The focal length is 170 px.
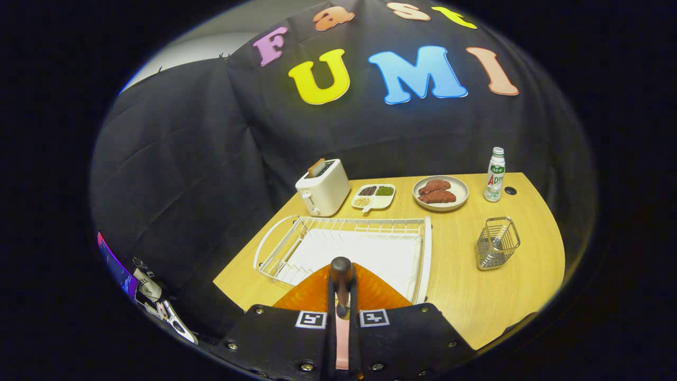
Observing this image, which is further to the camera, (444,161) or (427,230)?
(444,161)

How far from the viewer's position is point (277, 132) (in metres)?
0.862

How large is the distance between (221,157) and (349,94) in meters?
0.796

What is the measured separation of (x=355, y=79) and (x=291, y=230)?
2.393ft

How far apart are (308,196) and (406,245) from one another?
359 millimetres

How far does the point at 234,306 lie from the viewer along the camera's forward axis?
75.7 centimetres

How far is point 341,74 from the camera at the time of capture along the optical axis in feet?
1.877

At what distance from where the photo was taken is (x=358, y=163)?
32.16 inches

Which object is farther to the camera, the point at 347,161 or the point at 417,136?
the point at 347,161

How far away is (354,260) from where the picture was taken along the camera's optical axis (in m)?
0.419

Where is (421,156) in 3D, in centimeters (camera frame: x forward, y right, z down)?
(68.4, 33.6, -20.2)

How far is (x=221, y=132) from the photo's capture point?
2.507 feet

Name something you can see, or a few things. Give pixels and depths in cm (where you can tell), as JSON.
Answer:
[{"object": "white bottle", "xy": [495, 174]}, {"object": "white toaster", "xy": [322, 188], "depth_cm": 58.1}, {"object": "orange plate", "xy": [309, 295], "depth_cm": 9.0}, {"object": "white wire dish rack", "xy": [426, 248]}, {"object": "wooden table", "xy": [465, 296], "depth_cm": 22.6}, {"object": "small metal wire basket", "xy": [497, 243]}]

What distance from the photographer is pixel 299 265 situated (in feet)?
1.478

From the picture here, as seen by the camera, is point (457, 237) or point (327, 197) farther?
point (327, 197)

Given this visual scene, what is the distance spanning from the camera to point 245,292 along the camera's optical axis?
15.32 inches

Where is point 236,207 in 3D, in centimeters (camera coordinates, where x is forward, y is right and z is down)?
(90.9, -65.9, 6.8)

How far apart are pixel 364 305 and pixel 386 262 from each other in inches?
13.09
